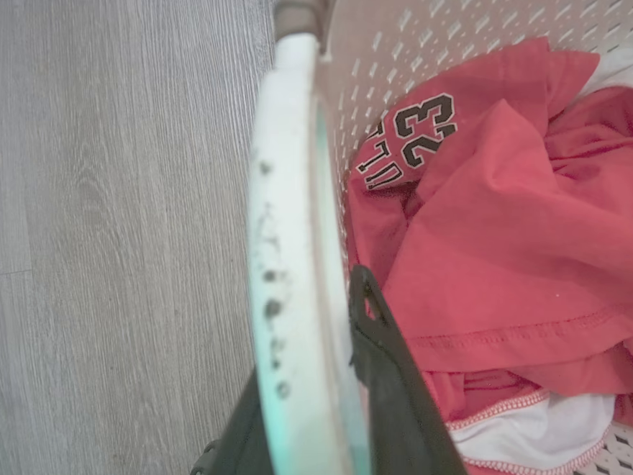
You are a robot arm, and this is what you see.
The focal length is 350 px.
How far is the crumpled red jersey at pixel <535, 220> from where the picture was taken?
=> Around 11.5 centimeters
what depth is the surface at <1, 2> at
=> Around 40.9 centimeters
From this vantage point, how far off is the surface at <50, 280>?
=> Around 39.1 centimeters
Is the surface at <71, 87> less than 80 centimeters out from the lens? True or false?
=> True
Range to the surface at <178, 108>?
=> Around 39.3 centimeters
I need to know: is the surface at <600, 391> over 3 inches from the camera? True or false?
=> True
